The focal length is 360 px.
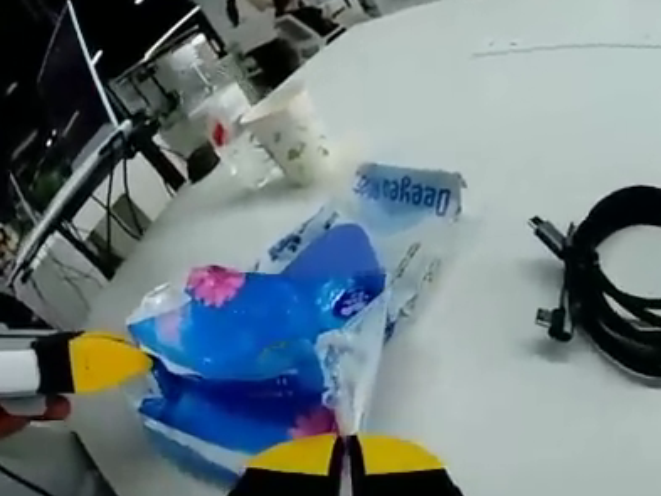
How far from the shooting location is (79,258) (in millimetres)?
1270

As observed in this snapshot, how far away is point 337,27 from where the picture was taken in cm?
240.6

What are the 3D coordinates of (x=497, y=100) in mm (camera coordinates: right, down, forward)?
(154, -140, 286)

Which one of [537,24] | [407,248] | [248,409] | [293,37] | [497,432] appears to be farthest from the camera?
[293,37]

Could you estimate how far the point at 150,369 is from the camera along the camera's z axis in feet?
0.532

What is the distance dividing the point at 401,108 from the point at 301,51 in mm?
2742

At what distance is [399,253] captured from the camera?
200mm

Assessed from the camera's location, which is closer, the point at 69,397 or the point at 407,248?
the point at 407,248

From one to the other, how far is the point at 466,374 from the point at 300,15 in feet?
8.978

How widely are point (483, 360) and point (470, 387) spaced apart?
0.046 feet

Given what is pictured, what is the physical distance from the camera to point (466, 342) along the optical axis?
0.503ft

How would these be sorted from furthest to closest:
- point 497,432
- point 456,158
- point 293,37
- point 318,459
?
point 293,37
point 456,158
point 497,432
point 318,459

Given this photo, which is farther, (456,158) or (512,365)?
(456,158)

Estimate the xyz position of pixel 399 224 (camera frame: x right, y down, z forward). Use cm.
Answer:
(4.2, -1.5, 21.5)

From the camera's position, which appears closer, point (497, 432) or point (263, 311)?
point (497, 432)

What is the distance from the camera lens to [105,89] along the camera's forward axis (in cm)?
40.7

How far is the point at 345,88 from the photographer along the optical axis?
50.0cm

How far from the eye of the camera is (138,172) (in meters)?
1.689

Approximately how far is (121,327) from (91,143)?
363 mm

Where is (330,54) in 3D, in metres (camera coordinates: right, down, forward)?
(-0.002, -0.466, 0.766)

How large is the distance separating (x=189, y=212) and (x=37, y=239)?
0.223 m

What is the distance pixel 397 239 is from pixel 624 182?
0.152 meters

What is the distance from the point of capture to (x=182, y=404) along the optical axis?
0.539ft
